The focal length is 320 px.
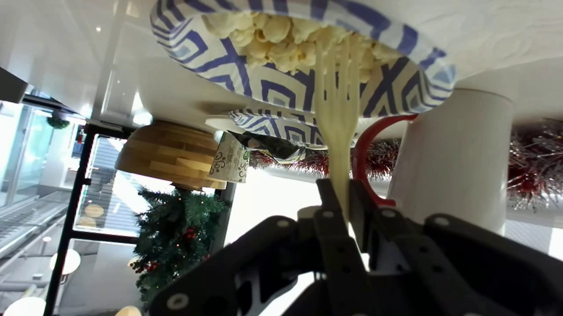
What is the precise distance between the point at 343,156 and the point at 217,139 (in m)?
0.785

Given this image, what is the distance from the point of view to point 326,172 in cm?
69.6

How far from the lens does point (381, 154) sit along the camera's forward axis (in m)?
0.489

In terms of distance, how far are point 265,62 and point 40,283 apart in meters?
5.826

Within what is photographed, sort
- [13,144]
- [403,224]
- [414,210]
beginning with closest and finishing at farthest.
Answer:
[403,224] → [414,210] → [13,144]

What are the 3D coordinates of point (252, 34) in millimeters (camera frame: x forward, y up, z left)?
(184, 72, 18)

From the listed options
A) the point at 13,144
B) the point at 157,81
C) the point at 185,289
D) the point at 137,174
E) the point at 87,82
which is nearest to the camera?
the point at 185,289

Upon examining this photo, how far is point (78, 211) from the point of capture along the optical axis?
1.504 meters

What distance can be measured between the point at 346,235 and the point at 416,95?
100 millimetres

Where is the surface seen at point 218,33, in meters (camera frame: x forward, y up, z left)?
(0.161, 0.063, 0.033)

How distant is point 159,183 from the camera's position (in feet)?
4.970

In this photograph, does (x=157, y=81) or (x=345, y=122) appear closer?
(x=345, y=122)

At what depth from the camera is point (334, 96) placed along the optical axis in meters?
0.174

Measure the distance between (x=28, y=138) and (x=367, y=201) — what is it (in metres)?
5.633

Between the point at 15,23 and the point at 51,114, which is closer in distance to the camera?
the point at 15,23

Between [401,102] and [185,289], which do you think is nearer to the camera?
[185,289]

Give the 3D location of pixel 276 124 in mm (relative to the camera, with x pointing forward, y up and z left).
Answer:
(415, 46, 10)

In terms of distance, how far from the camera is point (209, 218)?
141.6cm

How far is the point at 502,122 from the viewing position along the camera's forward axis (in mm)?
232

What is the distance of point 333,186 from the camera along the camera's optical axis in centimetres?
15.6

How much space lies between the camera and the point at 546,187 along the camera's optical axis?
0.287m

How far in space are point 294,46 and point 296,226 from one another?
11.3cm
